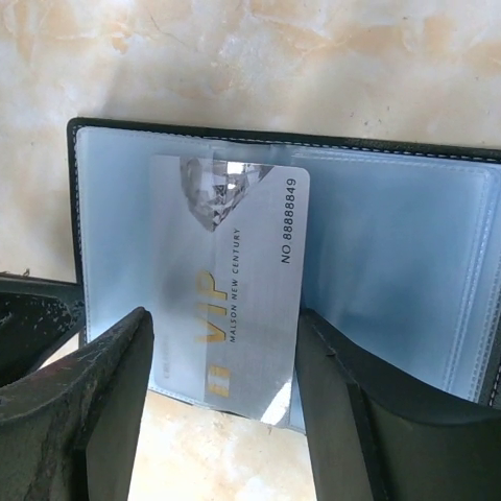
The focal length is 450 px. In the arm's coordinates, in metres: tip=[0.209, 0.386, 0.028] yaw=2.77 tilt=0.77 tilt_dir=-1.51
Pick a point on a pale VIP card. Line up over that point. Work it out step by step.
Pale VIP card: pixel (229, 206)
Spot straight below the gripper: (225, 315)
Error right in the picture ≈ 0.003 m
Error up in the picture ≈ 0.037 m
Picture right, in the arm's axes = (cos(yaw), sin(yaw)) = (cos(2.77), sin(2.77)) = (-0.932, 0.363)
Picture up, in the arm's axes = (-sin(yaw), cos(yaw)) = (-0.363, -0.932)
Move = error right * picture right + error up * picture up = 0.003 * (-0.932, 0.363) + 0.037 * (-0.363, -0.932) = (-0.016, -0.033) m
New position = tip + move = (0.209, 0.386) + (-0.016, -0.033) = (0.193, 0.353) m
Distance to move = sqrt((-0.016)^2 + (-0.033)^2) = 0.037 m
Lined up to begin with (within 0.02 m)? 0.037 >= 0.02, so no
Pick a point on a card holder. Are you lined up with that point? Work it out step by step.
Card holder: pixel (431, 214)
Spot straight below the gripper: (225, 315)
Error right in the picture ≈ 0.060 m
Error up in the picture ≈ 0.035 m
Picture right, in the arm's axes = (cos(yaw), sin(yaw)) = (cos(2.77), sin(2.77)) = (-0.932, 0.363)
Picture up, in the arm's axes = (-sin(yaw), cos(yaw)) = (-0.363, -0.932)
Move = error right * picture right + error up * picture up = 0.060 * (-0.932, 0.363) + 0.035 * (-0.363, -0.932) = (-0.069, -0.011) m
New position = tip + move = (0.209, 0.386) + (-0.069, -0.011) = (0.140, 0.375) m
Distance to move = sqrt((-0.069)^2 + (-0.011)^2) = 0.070 m
Lined up (within 0.02 m)? 0.070 >= 0.02, so no
